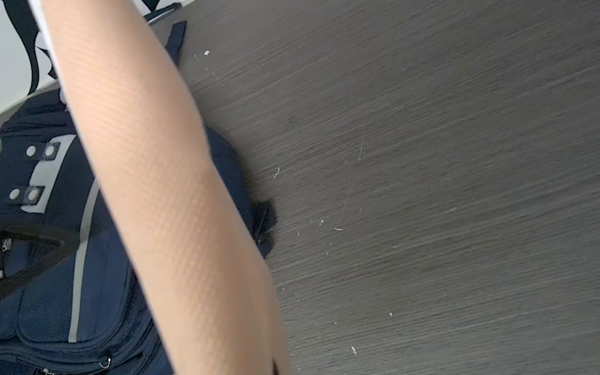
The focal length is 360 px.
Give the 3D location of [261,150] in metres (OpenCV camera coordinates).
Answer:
(-0.047, -0.041, 0.414)

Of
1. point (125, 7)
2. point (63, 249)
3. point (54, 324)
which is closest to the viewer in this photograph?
point (125, 7)

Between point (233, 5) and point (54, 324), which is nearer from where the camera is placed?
point (54, 324)

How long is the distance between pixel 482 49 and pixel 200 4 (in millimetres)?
389

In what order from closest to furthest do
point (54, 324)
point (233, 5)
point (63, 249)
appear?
point (63, 249)
point (54, 324)
point (233, 5)

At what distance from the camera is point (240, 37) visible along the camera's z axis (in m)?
0.48

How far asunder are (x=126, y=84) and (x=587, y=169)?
0.36 metres

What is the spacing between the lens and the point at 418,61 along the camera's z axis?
0.39 metres

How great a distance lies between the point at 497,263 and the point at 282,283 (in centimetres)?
18.1

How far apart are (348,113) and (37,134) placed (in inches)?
16.85

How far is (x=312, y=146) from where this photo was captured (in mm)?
395

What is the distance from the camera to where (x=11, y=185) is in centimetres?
44.2

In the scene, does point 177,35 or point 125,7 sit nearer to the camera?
point 125,7

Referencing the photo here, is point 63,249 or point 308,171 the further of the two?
point 308,171

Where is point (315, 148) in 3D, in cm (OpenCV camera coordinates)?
(1.3, -4.0, 39.3)

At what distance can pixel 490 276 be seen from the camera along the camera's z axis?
313 mm

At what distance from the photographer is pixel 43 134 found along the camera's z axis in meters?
0.46

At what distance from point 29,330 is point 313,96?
376mm

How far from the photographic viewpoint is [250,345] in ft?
0.23

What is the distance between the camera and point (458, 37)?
14.94 inches

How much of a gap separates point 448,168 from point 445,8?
169 mm

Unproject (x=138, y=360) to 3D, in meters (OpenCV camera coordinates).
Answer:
(-0.151, 0.149, 0.330)

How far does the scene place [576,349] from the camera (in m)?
0.29
